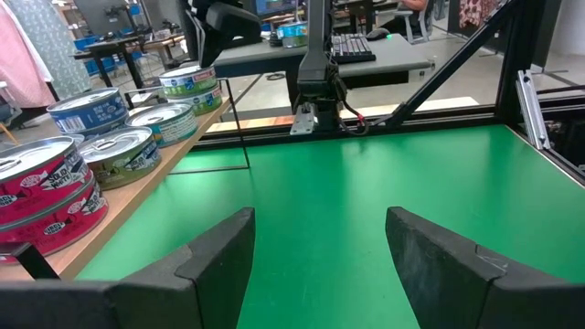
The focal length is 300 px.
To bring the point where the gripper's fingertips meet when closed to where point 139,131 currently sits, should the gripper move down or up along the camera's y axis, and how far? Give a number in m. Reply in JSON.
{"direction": "up", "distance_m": 0.060}

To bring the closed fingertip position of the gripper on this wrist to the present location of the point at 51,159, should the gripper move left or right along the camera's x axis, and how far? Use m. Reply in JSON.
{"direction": "left", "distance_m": 0.181}

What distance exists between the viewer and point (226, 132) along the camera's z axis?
28.89 inches

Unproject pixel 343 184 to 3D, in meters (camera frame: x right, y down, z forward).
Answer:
(0.080, 0.028, 0.496)

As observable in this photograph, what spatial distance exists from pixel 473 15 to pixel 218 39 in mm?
4430

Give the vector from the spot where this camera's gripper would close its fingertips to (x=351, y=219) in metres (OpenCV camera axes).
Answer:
(0.069, 0.055, 0.308)

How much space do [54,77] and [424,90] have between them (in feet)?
18.748

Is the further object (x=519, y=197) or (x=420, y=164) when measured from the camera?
(x=420, y=164)

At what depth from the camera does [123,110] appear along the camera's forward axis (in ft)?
1.306

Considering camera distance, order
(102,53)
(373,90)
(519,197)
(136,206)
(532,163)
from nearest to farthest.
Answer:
(136,206), (519,197), (532,163), (373,90), (102,53)

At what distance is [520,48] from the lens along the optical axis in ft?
1.705

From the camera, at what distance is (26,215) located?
198 mm

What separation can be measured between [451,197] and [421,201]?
0.042m

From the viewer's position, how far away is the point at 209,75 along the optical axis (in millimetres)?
454

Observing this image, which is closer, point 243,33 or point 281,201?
point 243,33

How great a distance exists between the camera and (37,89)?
13.621 ft

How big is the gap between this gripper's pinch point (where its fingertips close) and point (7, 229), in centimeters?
22.1

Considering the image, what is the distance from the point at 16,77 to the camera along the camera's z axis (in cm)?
384.7

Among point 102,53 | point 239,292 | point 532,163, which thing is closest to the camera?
point 239,292

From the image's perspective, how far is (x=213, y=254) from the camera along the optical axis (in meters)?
0.069

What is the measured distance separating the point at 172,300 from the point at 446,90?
3.066 metres

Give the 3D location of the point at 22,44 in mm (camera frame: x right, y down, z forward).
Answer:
(-3765, -1697, 4053)

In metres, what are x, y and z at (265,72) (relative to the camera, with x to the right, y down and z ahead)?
(-0.093, -0.298, 0.933)

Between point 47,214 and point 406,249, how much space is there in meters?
0.238

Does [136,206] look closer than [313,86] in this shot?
Yes

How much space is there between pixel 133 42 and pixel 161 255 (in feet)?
12.979

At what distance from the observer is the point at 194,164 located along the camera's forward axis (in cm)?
64.6
